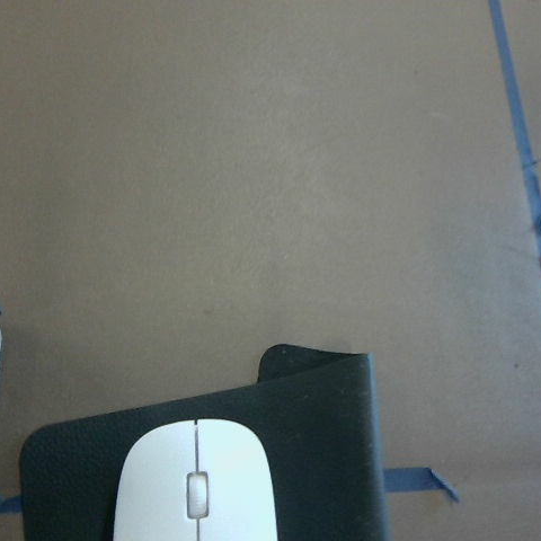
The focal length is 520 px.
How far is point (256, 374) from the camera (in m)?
0.237
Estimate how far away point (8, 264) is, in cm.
22.7
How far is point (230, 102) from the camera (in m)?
0.290
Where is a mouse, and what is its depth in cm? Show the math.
Location: (195, 481)
Edges: (120, 479), (271, 479)
Span in the image = 271 - 120 = 151 px
Real span ≈ 5.5 cm
Distance = focal length × real span / span in the image = 520 × 5.5 / 151 = 18.9 cm
